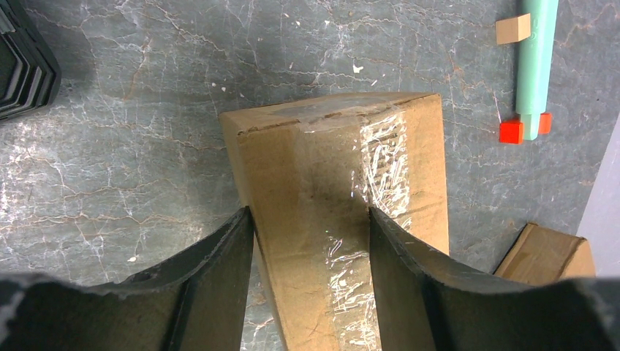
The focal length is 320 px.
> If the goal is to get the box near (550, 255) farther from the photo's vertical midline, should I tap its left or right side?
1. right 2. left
2
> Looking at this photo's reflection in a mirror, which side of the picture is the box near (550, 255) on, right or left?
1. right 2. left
2
